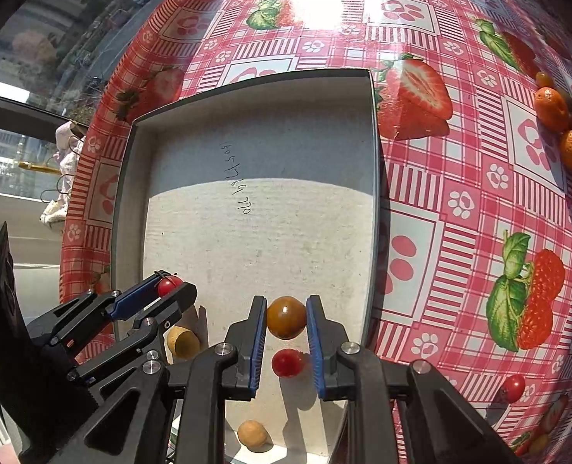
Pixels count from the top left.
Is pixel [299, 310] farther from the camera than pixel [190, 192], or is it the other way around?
Pixel [190, 192], I'd say.
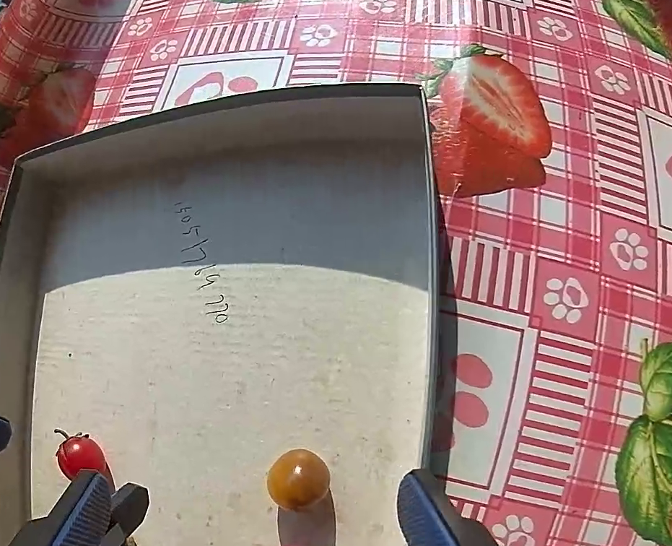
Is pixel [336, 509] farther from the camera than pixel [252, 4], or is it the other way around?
Pixel [252, 4], I'd say.
